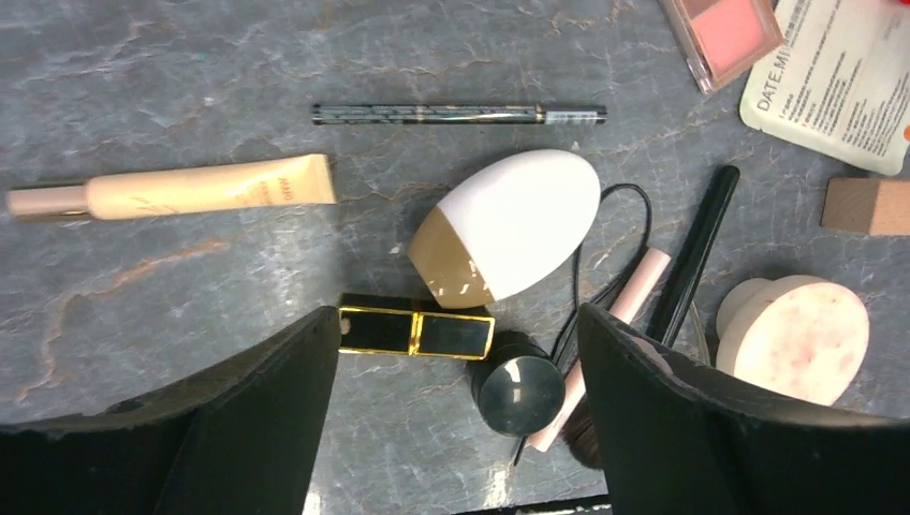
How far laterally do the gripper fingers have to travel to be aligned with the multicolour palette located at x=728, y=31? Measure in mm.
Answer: Right: 137 millimetres.
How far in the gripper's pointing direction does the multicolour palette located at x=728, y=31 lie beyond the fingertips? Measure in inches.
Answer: 6.1 inches.
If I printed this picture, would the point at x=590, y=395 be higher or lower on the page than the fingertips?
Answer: Lower.
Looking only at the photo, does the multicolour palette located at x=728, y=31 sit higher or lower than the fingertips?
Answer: Higher.
